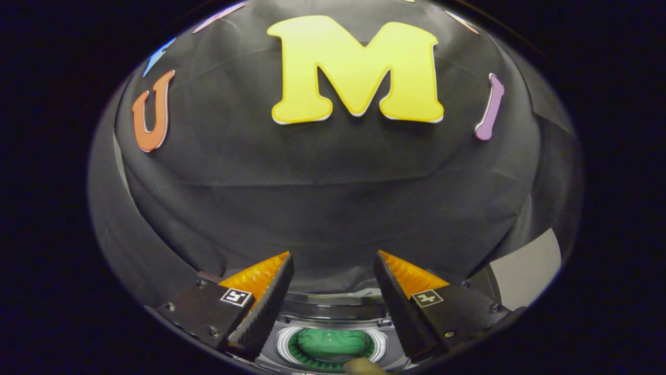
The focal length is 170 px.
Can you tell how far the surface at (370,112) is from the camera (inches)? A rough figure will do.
about 12 inches

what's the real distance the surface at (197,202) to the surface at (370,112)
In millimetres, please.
about 627 millimetres

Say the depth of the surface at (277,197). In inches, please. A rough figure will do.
about 17 inches

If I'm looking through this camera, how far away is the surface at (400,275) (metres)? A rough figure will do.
about 0.11 metres

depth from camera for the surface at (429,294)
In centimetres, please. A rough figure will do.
about 7 centimetres

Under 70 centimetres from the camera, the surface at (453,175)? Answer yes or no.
yes

